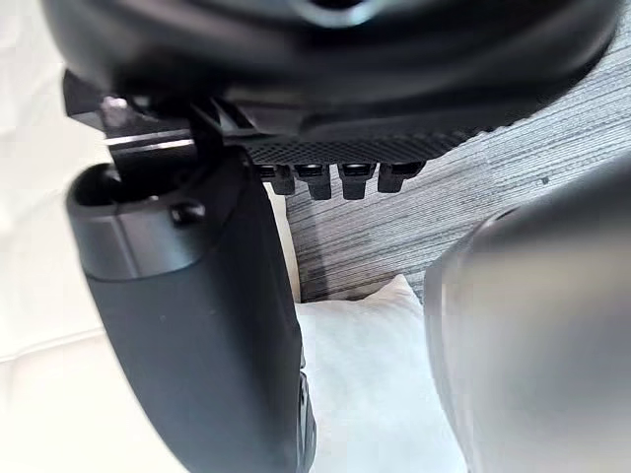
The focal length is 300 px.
**Question:** Could you estimate how far the cushion at 365,385 is from the camera?
**Answer:** 311 millimeters

**Question:** What's the z-distance of the spot at pixel 524,135 from the camera?
**Answer:** 570 millimeters

**Question:** Is the spot at pixel 343,363 nearer the camera than the spot at pixel 150,274, or is it the reverse?
**Answer:** The spot at pixel 150,274

**Question:** Do you think the spot at pixel 518,378 or the spot at pixel 445,119 is closer to the camera?
**Answer:** The spot at pixel 445,119

**Question:** How far does the spot at pixel 445,78 lie from the point of view of this shot?
**Answer:** 44 millimeters

**Question:** From the cushion at 365,385, how far is the spot at pixel 343,363?
**Answer:** 33 millimeters

**Question:** Estimate how far from the lens the spot at pixel 382,452 is.
**Answer:** 287 millimeters

**Question:** what's the real distance the spot at pixel 518,378 to the spot at pixel 524,135
**Answer:** 605 millimeters

